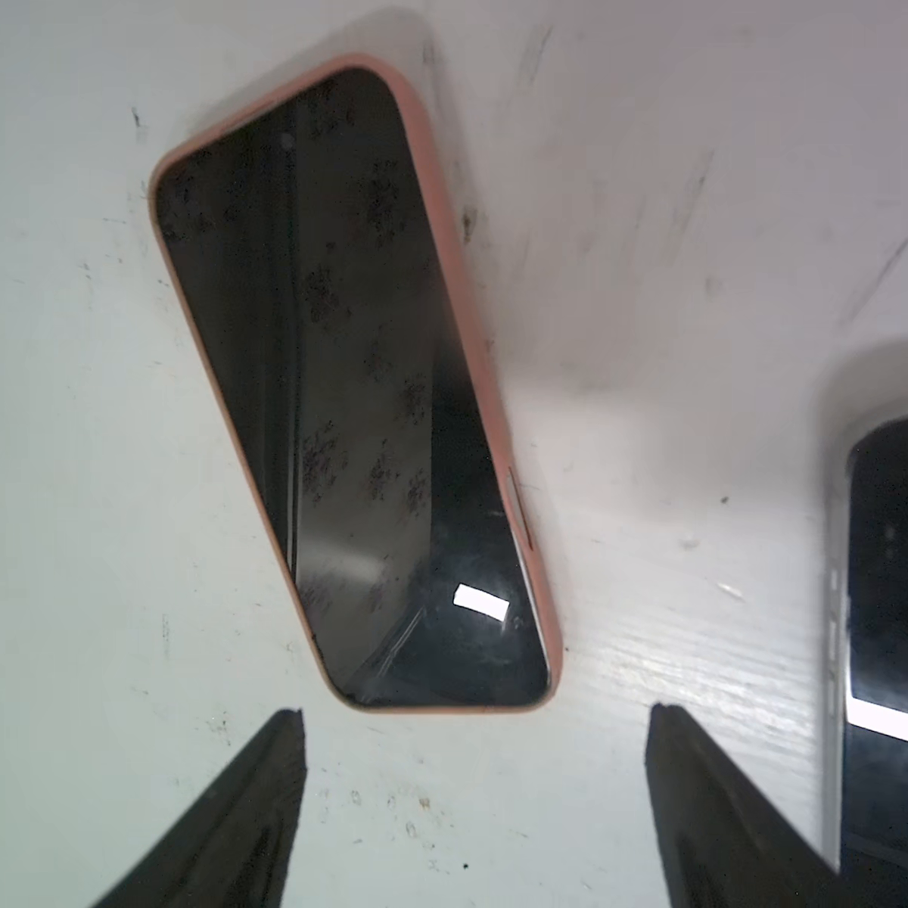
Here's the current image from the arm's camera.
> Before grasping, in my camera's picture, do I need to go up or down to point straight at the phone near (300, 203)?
up
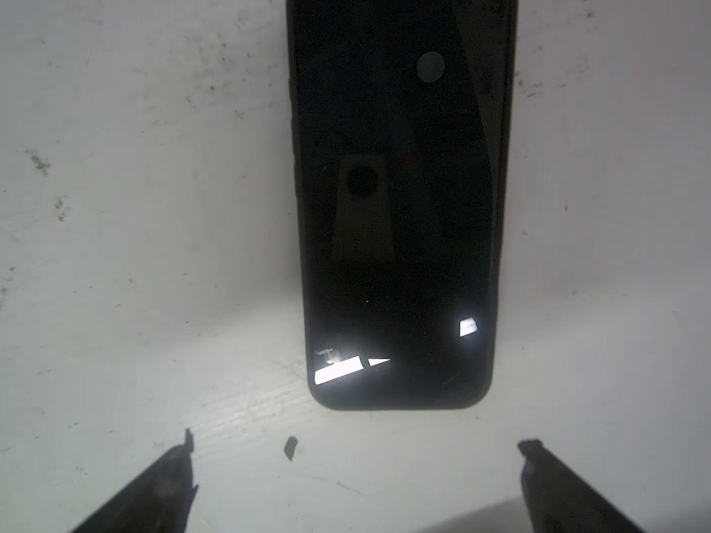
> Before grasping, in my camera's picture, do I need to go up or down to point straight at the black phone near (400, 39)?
up
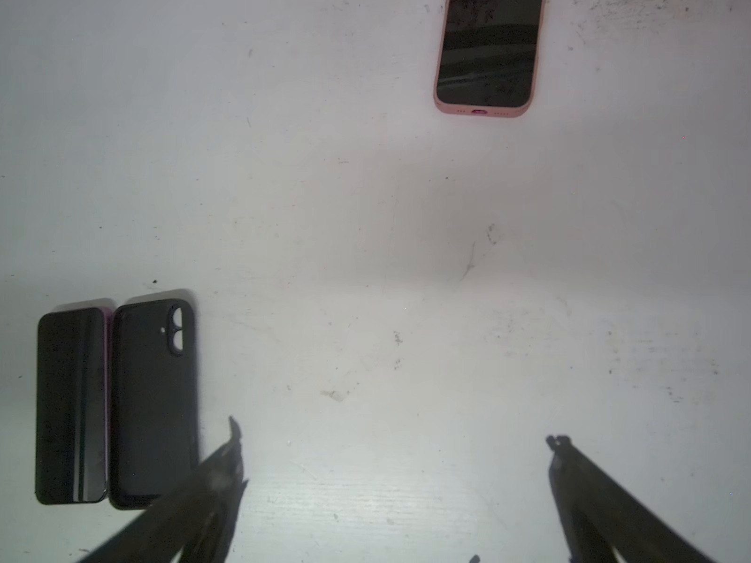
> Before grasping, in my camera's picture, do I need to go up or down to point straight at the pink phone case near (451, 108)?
up
